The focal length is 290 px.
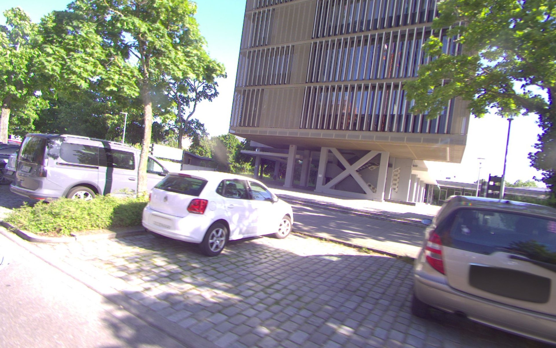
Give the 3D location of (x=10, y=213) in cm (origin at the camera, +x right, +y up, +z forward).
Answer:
(-572, -66, 608)

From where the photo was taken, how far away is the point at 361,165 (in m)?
26.9

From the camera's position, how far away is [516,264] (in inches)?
114

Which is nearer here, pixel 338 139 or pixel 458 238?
pixel 458 238

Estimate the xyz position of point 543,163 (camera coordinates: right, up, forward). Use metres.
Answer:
(8.82, 0.59, 9.53)

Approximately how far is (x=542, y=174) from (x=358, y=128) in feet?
41.1

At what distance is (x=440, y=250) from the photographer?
10.7ft

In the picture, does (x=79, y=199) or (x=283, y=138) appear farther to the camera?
(x=283, y=138)

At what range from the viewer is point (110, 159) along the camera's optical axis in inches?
354

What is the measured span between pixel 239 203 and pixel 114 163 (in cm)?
533

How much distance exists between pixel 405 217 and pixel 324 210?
3755mm

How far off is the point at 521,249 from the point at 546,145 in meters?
10.0

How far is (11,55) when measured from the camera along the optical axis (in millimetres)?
10998

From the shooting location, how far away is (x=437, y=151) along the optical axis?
71.0 ft

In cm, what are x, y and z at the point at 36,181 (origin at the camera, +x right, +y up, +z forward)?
(-545, 0, 641)

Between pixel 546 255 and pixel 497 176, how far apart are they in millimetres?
11487

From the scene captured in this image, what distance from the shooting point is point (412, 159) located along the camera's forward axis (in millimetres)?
27978

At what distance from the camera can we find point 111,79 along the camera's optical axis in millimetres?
5462

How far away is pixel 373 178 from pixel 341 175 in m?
4.57

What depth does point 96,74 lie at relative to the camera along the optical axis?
550cm

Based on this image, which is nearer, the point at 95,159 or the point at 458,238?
the point at 458,238

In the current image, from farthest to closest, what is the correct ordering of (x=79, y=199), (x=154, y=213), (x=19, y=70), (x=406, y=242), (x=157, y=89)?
(x=19, y=70) > (x=406, y=242) > (x=157, y=89) > (x=79, y=199) > (x=154, y=213)

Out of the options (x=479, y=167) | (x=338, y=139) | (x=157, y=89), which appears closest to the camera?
(x=157, y=89)
